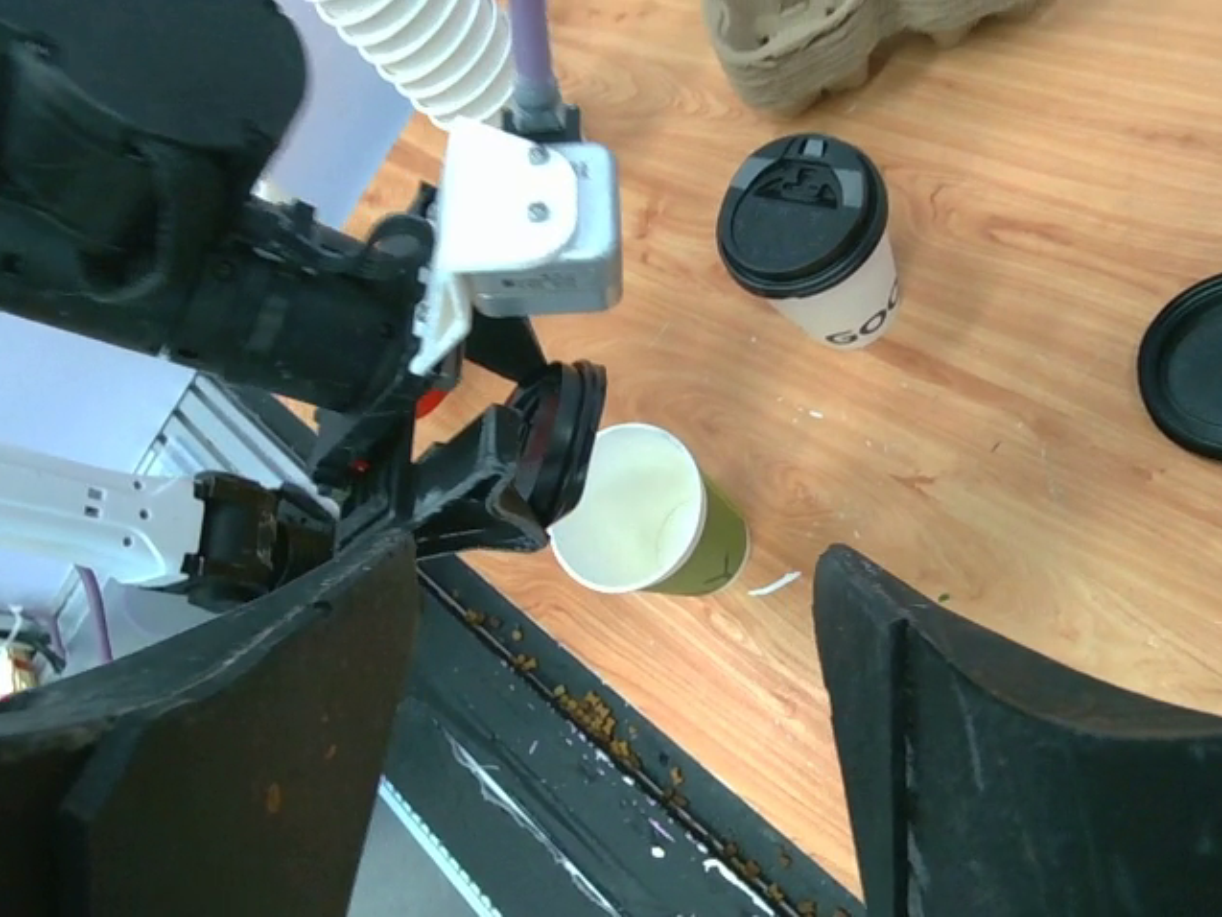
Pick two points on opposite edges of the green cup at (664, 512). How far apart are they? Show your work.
Real size: about 7.9 cm
Edges: (624, 592), (692, 457)
Apparent size = sqrt((692 - 624)^2 + (592 - 457)^2) = 151 px
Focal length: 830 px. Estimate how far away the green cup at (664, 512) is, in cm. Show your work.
Depth = focal length * real size / apparent size = 830 * 7.9 / 151 = 43.4 cm
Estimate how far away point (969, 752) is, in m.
0.08
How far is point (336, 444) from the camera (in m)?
0.28
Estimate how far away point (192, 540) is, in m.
0.51
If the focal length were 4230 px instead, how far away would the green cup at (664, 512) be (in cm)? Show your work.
Depth = focal length * real size / apparent size = 4230 * 7.9 / 151 = 221.3 cm
